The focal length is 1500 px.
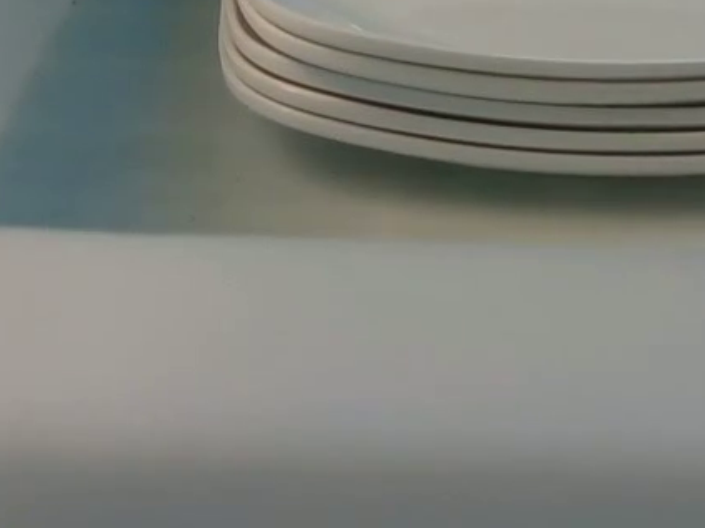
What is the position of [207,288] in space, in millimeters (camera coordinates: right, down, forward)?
(-14, 2, 145)

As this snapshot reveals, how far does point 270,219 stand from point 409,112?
0.053 m

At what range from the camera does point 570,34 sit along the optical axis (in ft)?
1.315

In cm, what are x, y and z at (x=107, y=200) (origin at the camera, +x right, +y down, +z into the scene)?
(-6.7, -1.7, 42.3)

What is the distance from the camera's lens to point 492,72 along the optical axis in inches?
14.83

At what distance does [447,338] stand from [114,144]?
1.069 ft

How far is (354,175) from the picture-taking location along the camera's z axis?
0.429 metres

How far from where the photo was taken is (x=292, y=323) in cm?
14.1

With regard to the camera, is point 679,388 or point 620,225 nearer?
point 679,388

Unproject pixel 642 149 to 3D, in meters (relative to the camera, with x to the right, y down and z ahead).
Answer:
(0.075, -0.030, 0.386)

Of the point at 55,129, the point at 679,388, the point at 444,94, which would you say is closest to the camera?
the point at 679,388

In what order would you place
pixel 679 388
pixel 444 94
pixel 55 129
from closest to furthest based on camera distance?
pixel 679 388
pixel 444 94
pixel 55 129

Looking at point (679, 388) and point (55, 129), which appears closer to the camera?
point (679, 388)

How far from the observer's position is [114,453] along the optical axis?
13.5 centimetres

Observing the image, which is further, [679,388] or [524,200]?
[524,200]

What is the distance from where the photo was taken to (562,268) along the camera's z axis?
0.142m

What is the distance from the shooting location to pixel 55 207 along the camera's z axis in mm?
421

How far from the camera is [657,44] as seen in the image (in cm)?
39.4

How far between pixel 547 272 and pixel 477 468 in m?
0.023

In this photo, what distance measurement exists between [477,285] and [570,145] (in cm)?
25.2

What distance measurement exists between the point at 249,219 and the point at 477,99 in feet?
0.245

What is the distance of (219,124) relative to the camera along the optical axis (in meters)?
0.457
